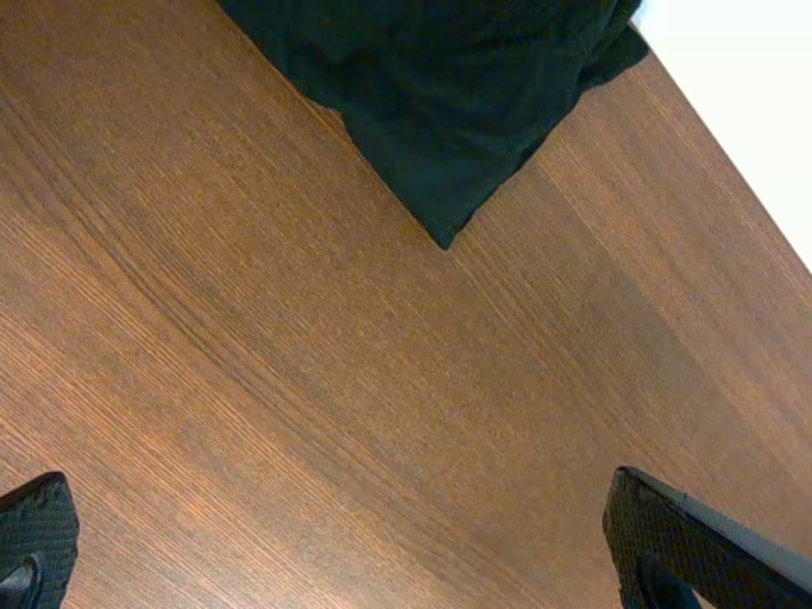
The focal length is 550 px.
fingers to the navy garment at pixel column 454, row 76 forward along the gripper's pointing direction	0.306 metres
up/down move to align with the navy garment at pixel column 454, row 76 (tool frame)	0.050 metres up
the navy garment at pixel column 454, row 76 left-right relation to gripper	Right
